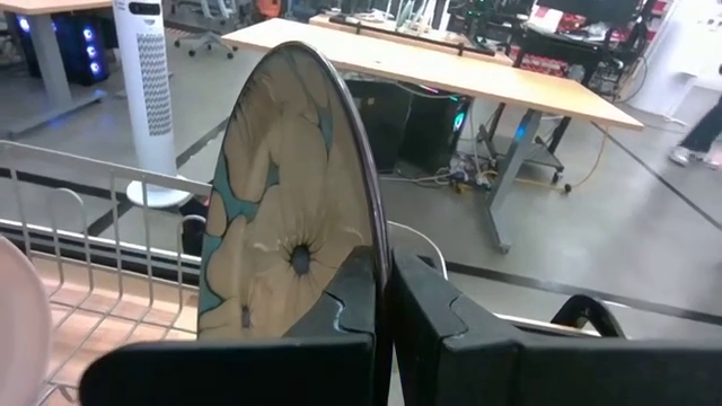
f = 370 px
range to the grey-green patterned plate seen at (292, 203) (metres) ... 0.162
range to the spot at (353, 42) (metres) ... 1.855
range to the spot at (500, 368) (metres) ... 0.040
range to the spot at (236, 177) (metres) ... 0.193
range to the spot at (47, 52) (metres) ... 2.071
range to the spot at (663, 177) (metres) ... 3.172
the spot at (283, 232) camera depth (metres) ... 0.169
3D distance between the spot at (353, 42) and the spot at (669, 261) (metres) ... 2.184
